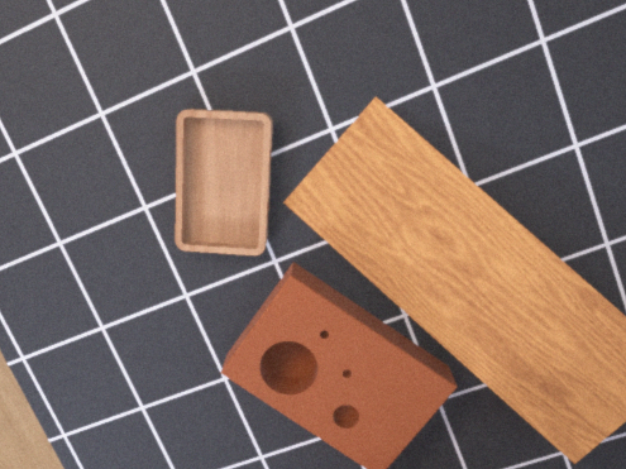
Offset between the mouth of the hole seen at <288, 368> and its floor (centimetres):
2
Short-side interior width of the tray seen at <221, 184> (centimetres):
4
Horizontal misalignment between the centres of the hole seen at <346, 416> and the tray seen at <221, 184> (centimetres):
13
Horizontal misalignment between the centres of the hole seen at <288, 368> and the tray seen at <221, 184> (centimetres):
10
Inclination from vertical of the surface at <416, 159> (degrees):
82
